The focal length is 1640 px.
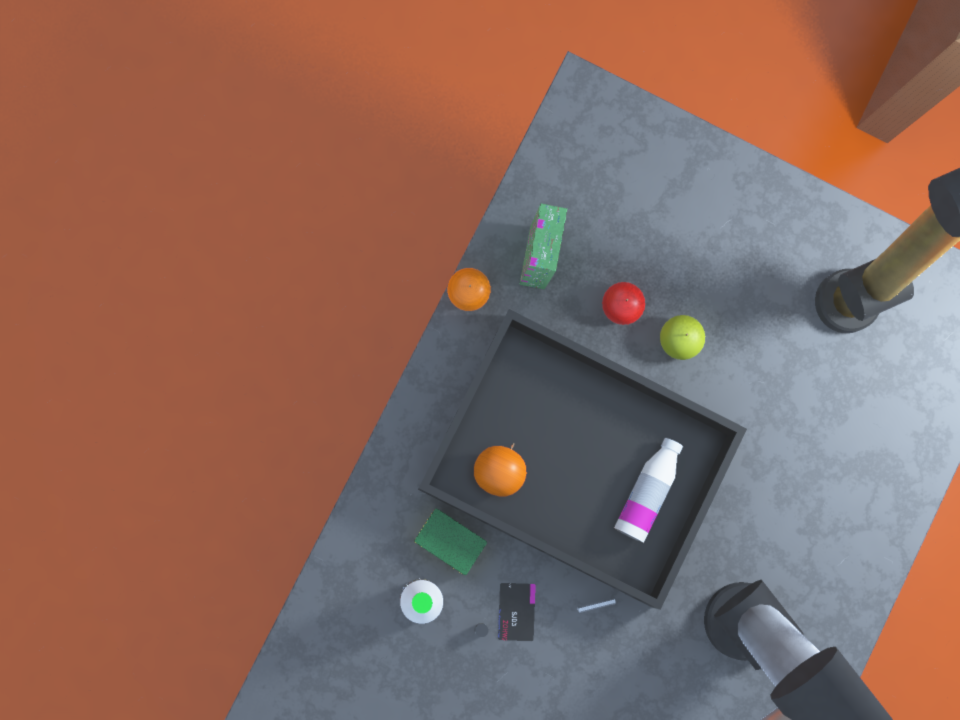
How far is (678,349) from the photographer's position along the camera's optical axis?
2490 millimetres

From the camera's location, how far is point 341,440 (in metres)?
3.183

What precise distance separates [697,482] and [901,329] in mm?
404

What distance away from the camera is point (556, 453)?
2.516 m

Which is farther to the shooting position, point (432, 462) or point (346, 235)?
point (346, 235)

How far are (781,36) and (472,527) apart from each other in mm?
1370

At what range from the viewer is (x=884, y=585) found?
2524mm

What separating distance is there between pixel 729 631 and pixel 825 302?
0.535 metres

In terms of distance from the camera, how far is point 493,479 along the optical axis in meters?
2.433

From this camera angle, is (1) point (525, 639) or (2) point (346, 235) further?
(2) point (346, 235)

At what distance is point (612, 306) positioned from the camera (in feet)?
8.181

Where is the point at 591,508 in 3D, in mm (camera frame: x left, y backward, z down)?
(-170, -2510, 227)

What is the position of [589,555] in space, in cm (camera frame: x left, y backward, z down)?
(-16.7, -250.2, 29.8)

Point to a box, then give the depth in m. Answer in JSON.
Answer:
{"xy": [543, 246], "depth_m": 2.370}

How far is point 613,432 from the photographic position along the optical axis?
2524 mm

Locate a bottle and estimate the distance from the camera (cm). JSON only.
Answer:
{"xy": [421, 601], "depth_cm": 235.0}

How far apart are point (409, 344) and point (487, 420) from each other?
72.1 centimetres

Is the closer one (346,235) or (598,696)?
(598,696)

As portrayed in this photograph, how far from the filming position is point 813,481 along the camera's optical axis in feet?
8.319
